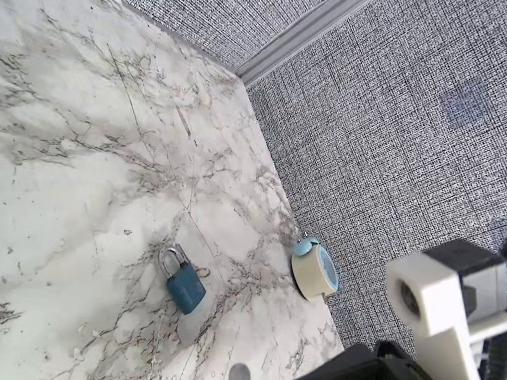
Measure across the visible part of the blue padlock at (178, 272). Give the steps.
Real span ~ 6.4 cm
Endpoints: (166, 246), (195, 307)
Apparent span = sqrt((195 - 166)**2 + (307 - 246)**2) = 68 px
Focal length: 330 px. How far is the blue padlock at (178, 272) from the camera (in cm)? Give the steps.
Distance = focal length * real span / apparent span = 330 * 6.4 / 68 = 31.1 cm
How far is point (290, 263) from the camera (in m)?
0.588
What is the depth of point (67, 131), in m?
0.286
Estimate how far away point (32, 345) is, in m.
0.206
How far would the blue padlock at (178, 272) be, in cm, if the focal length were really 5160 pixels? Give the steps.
Distance = focal length * real span / apparent span = 5160 * 6.4 / 68 = 485.6 cm
